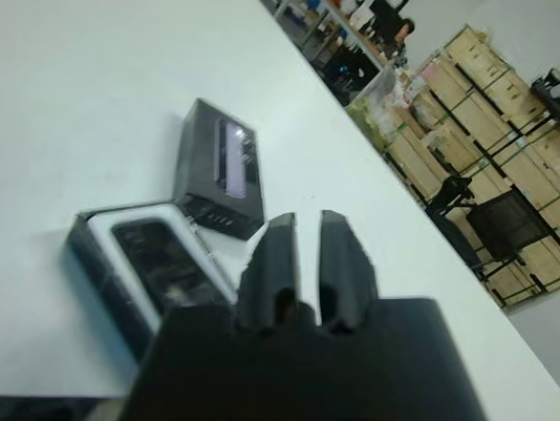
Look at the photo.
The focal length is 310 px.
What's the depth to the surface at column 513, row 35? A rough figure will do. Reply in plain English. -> The camera's distance to the surface at column 513, row 35 comes out to 2.6 m.
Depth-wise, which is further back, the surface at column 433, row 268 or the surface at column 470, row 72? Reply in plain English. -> Measured from the camera, the farther of the surface at column 433, row 268 and the surface at column 470, row 72 is the surface at column 470, row 72.
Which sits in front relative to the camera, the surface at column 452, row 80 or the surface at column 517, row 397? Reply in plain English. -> In this photo, of the surface at column 452, row 80 and the surface at column 517, row 397, the one closer to the camera is the surface at column 517, row 397.
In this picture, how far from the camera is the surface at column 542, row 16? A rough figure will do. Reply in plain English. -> From the viewpoint of this photo, the surface at column 542, row 16 is 2.5 m away.
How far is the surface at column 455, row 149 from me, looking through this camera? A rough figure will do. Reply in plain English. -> The image puts the surface at column 455, row 149 at a depth of 2.7 m.
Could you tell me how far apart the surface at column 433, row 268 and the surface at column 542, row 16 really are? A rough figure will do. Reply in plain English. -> The distance from the surface at column 433, row 268 to the surface at column 542, row 16 is 3.3 m.
